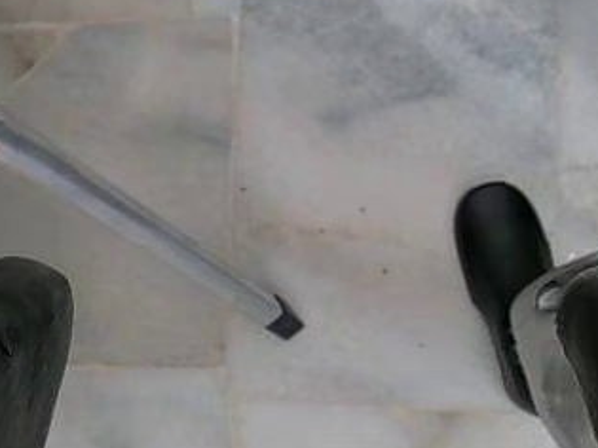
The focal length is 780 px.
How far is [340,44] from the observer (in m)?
0.637

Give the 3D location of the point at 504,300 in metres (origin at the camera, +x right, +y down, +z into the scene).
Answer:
(0.162, 0.061, 0.616)

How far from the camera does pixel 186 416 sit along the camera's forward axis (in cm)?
65.4

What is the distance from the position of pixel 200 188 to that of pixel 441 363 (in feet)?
0.807

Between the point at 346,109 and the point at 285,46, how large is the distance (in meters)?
0.072

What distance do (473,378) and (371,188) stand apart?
0.175 metres

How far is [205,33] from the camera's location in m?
0.647

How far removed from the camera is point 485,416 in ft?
2.079

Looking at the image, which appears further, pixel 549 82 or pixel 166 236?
pixel 549 82

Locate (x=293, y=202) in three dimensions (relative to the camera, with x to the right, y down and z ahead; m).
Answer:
(-0.005, -0.017, 0.643)

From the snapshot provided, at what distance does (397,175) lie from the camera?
2.083ft

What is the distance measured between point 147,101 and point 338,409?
304 millimetres

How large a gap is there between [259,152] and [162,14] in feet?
0.468

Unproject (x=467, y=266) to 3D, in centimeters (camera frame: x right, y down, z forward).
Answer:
(13.5, 3.5, 62.7)

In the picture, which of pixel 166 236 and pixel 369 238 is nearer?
pixel 166 236

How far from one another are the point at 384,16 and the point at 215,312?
0.922 feet

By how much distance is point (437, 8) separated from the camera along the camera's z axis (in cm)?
62.9

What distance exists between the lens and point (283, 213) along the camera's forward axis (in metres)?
0.644

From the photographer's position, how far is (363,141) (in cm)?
63.7

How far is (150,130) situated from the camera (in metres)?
0.652

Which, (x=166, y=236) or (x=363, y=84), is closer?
(x=166, y=236)
